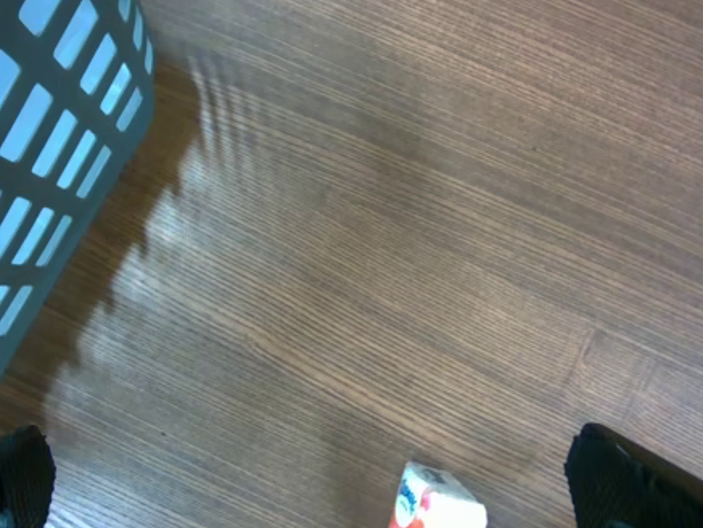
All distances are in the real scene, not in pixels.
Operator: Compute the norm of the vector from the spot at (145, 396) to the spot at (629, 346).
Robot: About 26.3 cm
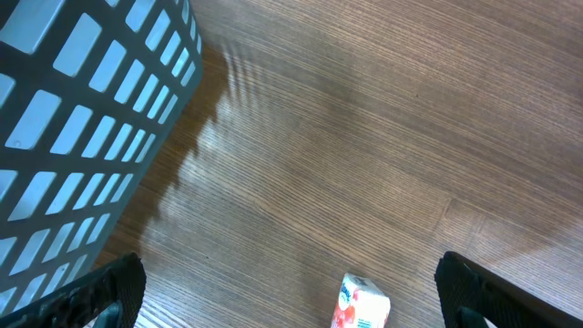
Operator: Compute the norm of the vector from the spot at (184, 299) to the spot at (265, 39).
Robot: About 26.5 cm
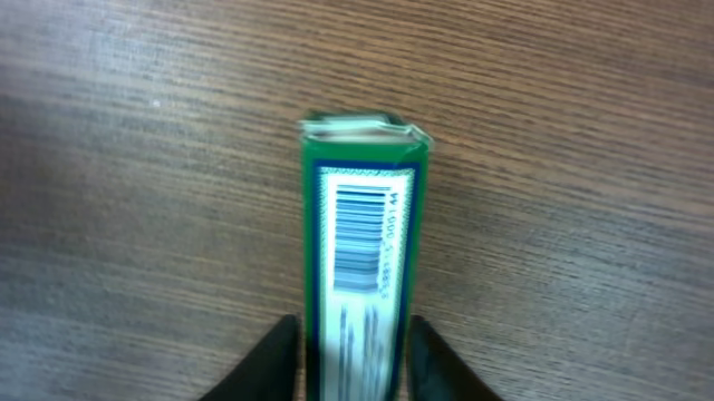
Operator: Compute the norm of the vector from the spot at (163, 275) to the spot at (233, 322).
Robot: About 3.1 cm
